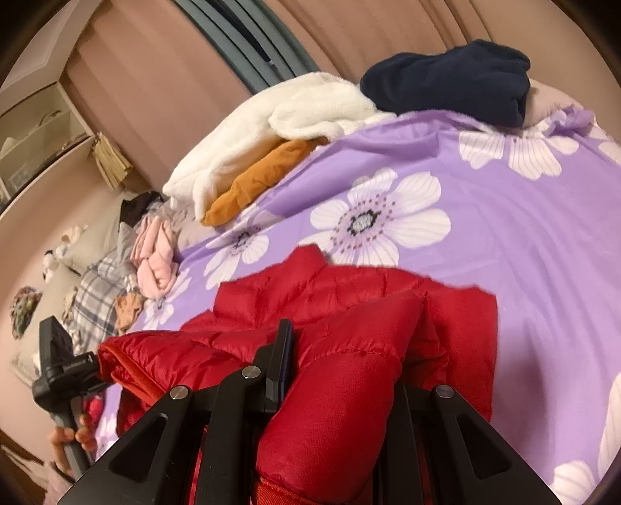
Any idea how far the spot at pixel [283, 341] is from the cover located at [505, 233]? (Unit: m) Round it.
The distance separating the spot at pixel [283, 341] and the cover located at [505, 233] is roughly 0.23m.
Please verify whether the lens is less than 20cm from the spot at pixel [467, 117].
Nope
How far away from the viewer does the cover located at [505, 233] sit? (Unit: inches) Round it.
In camera coordinates, the cover located at [505, 233] has a depth of 7in.
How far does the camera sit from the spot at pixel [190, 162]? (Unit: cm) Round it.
The camera is separated from the spot at pixel [190, 162] by 50cm.
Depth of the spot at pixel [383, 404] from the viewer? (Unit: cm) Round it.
The distance from the camera to the spot at pixel [383, 404] is 6cm.
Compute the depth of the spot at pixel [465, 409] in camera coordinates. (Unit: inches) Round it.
From the viewpoint of this photo, the spot at pixel [465, 409] is 2in away.
